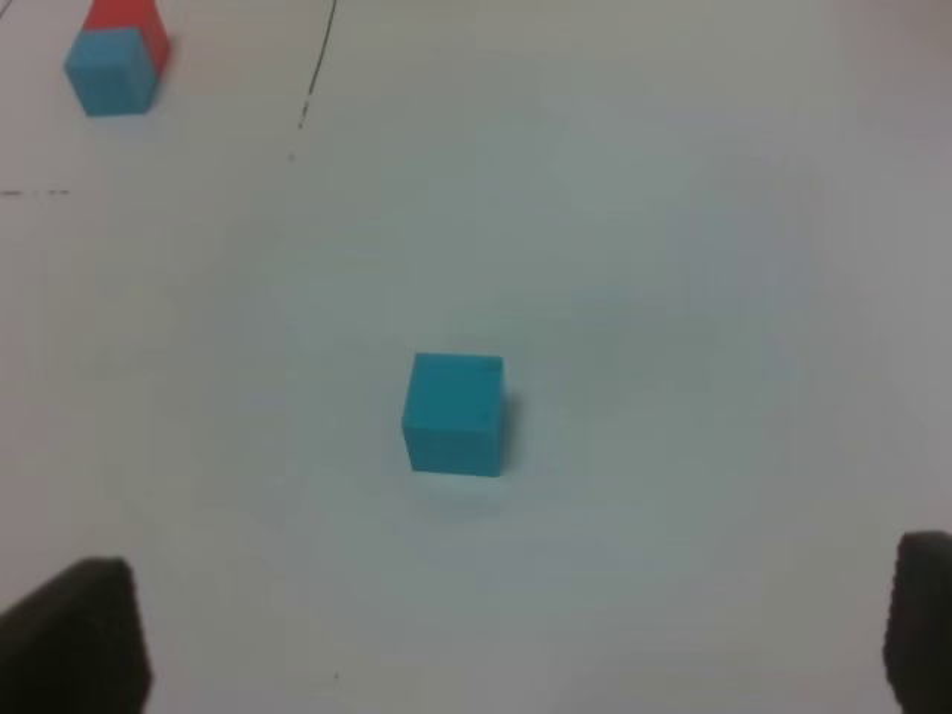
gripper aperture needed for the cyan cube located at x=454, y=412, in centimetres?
It's about 4.2 centimetres across.
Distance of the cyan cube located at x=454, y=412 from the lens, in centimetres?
It's about 38.5 centimetres away.
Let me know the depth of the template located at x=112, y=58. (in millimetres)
554 millimetres, roughly.
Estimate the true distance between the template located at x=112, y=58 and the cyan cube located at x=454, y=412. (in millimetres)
~339 millimetres
